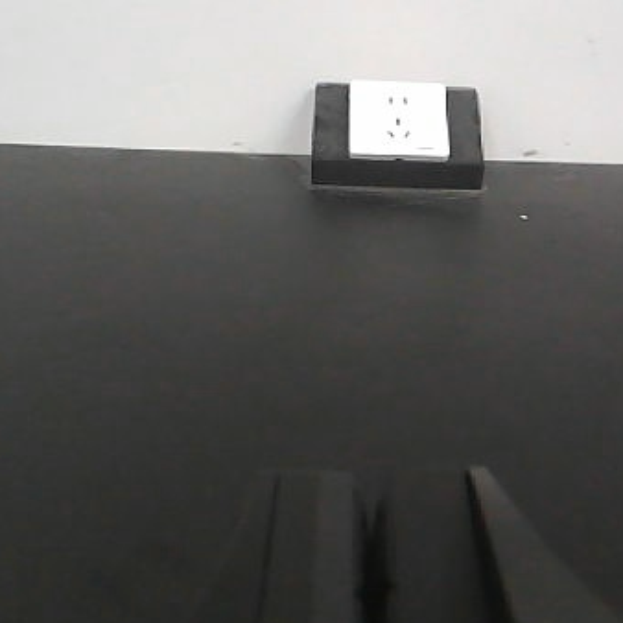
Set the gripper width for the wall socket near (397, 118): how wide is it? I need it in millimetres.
approximately 86 mm
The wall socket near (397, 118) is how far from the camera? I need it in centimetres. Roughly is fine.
approximately 80 cm
